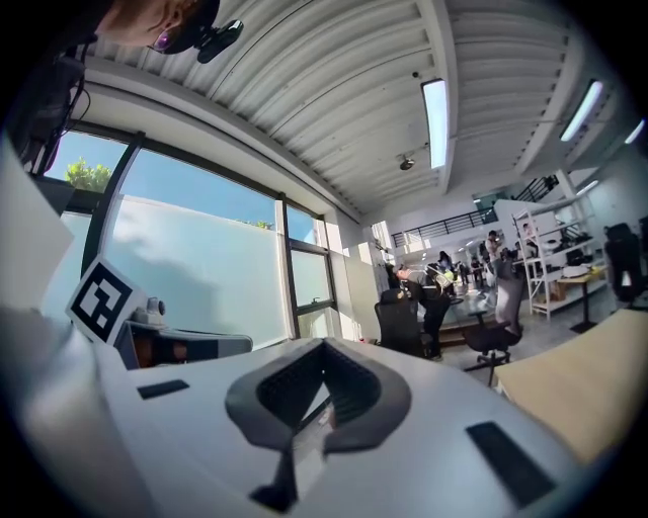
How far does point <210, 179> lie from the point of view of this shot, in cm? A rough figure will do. 111 cm
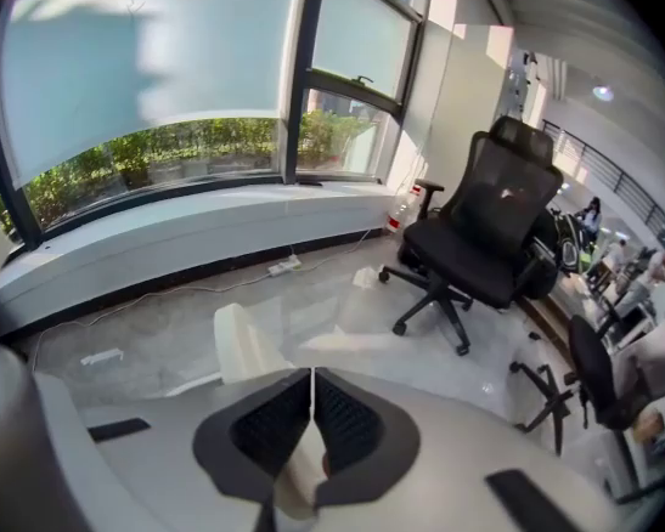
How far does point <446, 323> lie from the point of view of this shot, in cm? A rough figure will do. 95 cm
